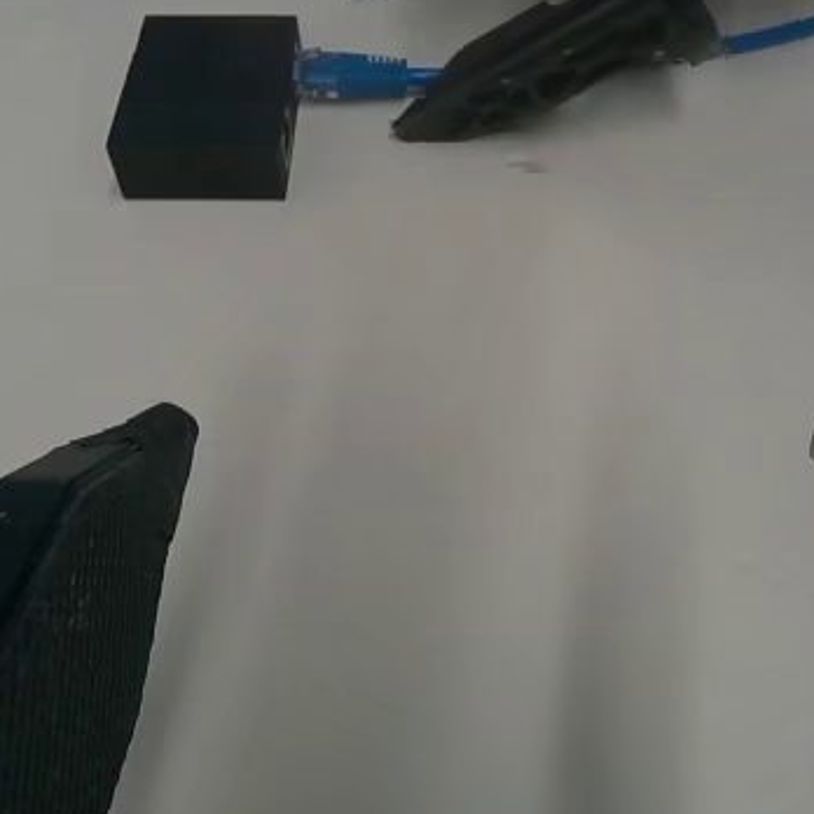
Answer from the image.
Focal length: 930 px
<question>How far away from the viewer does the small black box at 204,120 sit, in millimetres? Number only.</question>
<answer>234</answer>
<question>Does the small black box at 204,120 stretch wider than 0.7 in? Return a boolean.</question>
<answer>True</answer>
